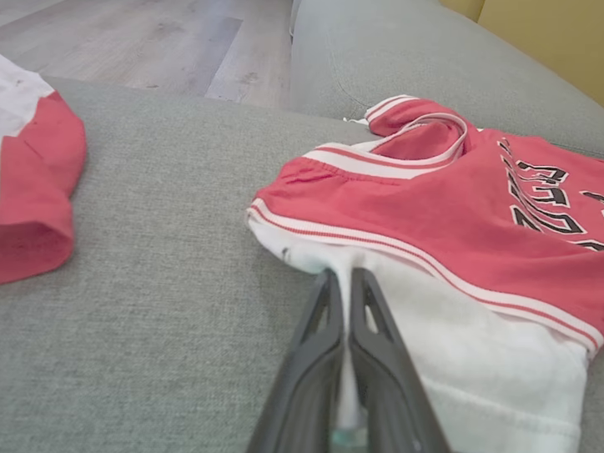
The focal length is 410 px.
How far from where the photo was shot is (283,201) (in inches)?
7.78

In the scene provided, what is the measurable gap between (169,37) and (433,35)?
3.974 ft

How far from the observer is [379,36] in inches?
28.45

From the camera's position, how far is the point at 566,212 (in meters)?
0.246

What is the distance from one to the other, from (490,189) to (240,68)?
4.793ft

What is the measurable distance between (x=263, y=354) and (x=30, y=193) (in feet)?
0.376

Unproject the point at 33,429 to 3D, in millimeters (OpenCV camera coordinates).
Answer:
(-75, 57, 117)

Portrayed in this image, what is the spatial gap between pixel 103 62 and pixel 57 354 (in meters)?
1.435

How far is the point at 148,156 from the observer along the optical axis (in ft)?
0.783

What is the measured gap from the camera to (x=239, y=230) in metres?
0.194

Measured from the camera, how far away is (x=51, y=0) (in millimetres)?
1792

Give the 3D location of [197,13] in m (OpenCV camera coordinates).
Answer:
(-0.494, -1.015, 2.045)

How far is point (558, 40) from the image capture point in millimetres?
955

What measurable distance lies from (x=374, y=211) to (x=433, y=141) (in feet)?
0.347

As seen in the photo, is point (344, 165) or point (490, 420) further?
point (344, 165)

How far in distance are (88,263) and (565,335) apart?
18.8 centimetres

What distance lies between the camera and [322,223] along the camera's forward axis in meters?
0.185

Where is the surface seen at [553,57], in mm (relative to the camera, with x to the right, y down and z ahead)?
(623, -421, 966)

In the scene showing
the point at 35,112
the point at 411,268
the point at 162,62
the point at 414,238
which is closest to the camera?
the point at 411,268

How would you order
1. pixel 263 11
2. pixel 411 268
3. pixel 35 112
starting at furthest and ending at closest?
pixel 263 11, pixel 35 112, pixel 411 268

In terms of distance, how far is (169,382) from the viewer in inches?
5.20

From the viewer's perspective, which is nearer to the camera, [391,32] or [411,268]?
[411,268]

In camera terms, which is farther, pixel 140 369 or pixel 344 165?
pixel 344 165
